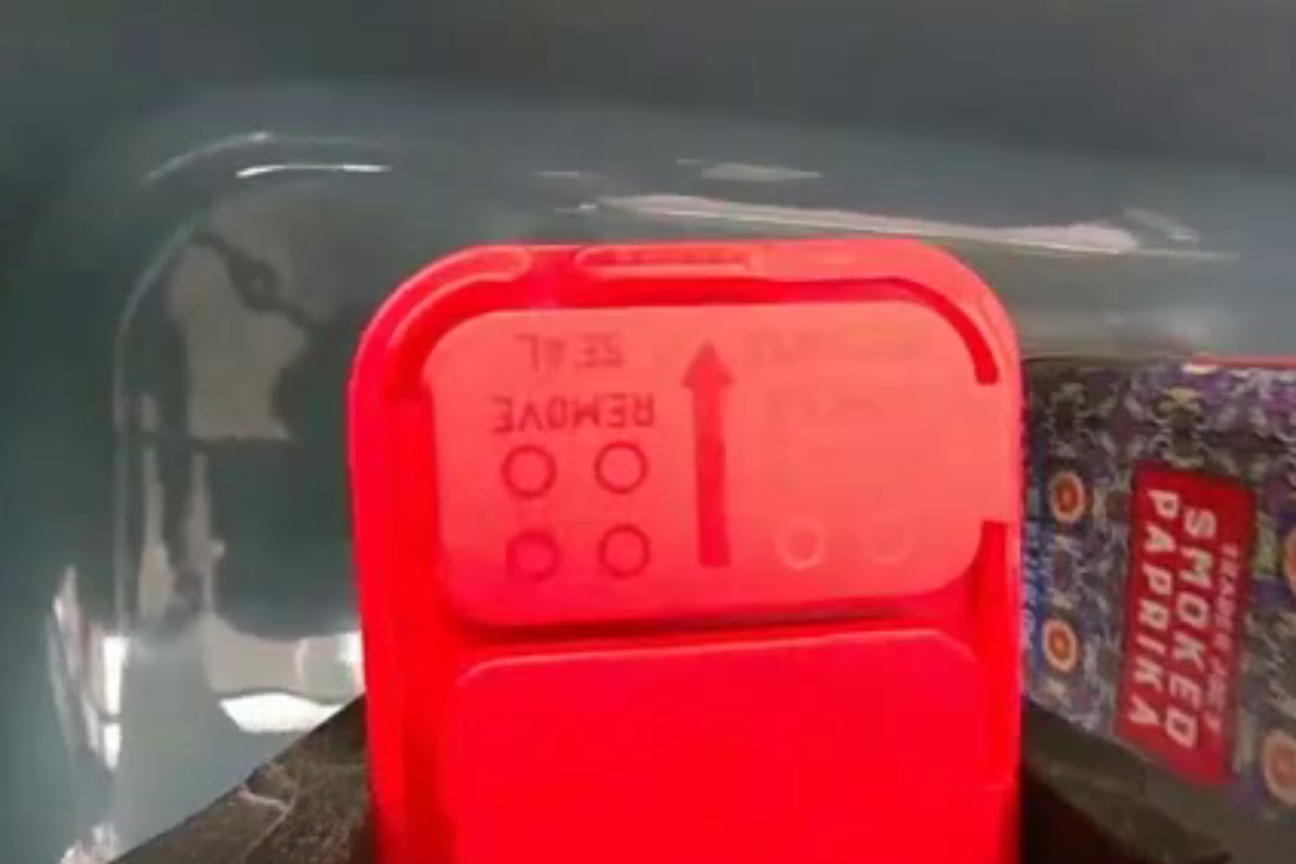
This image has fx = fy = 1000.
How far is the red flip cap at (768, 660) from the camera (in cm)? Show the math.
Actual span ≈ 4.6 cm
Edge pixels: (369, 660), (1015, 660)
Span in pixels = 1015 - 369 = 646 px
Distance from the camera = focal length · actual span / span in pixels = 1000 · 4.6 / 646 = 7.1 cm
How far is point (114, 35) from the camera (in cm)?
13.9
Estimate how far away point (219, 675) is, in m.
0.163
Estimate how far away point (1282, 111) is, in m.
0.157
